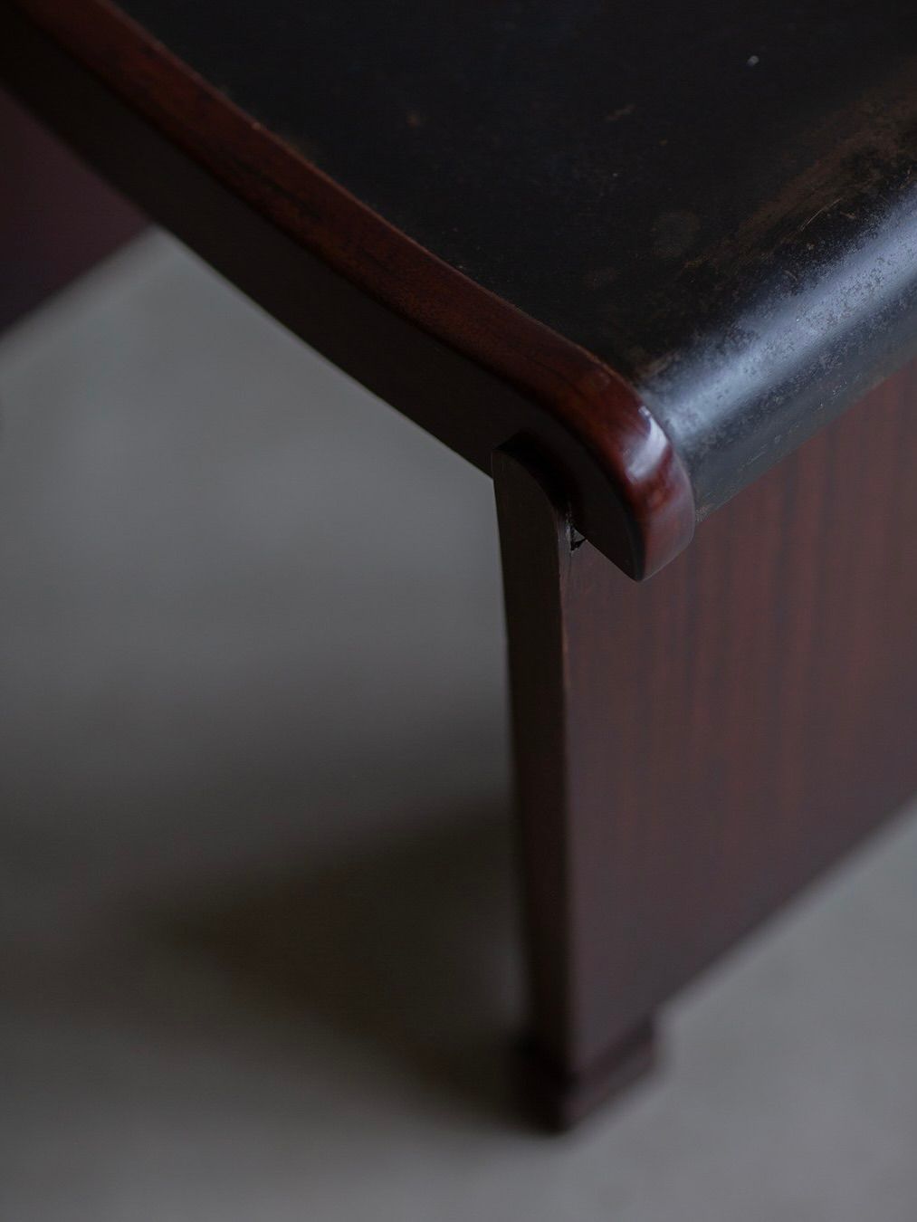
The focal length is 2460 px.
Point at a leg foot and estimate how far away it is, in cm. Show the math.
Position in the image: (588, 1084)
Endpoints: (527, 1105), (656, 1047)
Size in pixels = sqrt((656 - 527)**2 + (1105 - 1047)**2) = 141 px
Actual size ~ 4.5 cm
Distance from the camera = focal length * actual size / size in pixels = 2460 * 4.5 / 141 = 78.5 cm
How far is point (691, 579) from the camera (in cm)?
63.8
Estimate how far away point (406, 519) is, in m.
0.931
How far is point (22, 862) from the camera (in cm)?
84.4
